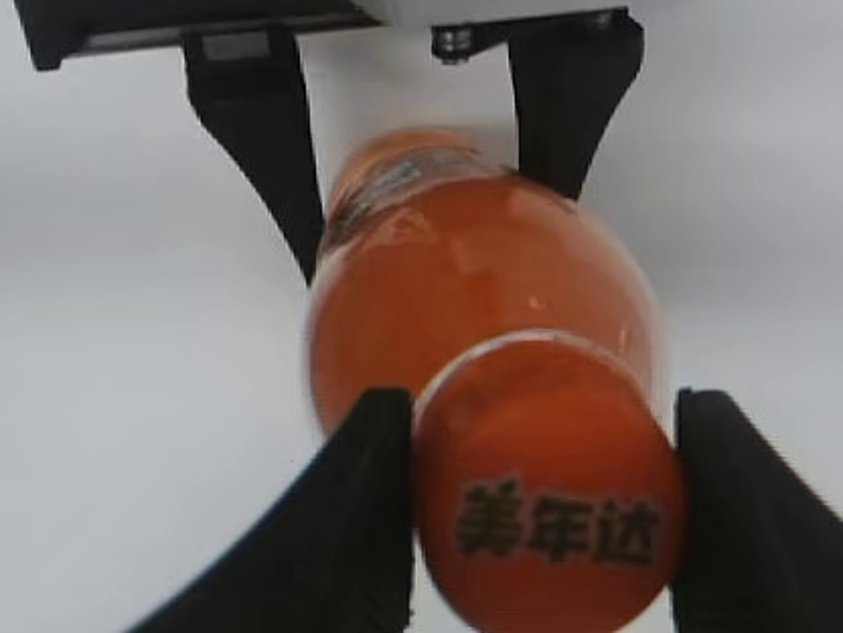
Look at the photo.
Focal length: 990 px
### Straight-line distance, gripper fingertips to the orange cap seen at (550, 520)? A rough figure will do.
16mm

